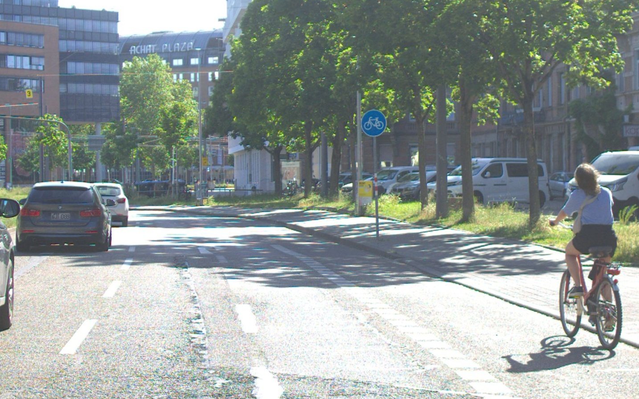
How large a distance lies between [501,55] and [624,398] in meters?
27.0

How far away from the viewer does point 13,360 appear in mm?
12554

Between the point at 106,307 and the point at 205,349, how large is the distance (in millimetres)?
3972

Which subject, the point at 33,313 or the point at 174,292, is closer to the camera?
the point at 33,313

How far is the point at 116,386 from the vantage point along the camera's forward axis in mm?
11004

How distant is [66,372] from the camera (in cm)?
1185

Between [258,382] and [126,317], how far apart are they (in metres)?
5.06

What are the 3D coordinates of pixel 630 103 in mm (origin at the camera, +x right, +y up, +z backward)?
(16037, 4934, -79053)

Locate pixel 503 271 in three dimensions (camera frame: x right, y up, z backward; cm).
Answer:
(291, -113, -2416)

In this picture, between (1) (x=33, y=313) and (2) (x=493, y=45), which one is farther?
(2) (x=493, y=45)

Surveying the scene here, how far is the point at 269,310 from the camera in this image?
1713 cm

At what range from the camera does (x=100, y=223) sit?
29.0 metres

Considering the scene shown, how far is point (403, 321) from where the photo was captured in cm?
1626

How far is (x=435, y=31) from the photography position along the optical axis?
35.2 m

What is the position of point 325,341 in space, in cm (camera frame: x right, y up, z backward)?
(6, -132, -1419)

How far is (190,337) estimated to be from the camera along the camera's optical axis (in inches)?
567

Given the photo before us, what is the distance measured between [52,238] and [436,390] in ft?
61.3

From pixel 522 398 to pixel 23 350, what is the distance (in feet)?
15.2

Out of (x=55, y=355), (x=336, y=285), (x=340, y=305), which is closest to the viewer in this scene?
(x=55, y=355)

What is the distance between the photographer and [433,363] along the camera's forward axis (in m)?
12.7

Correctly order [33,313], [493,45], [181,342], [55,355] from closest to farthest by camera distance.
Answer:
[55,355], [181,342], [33,313], [493,45]

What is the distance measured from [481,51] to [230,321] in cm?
2314

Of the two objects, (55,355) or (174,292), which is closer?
(55,355)
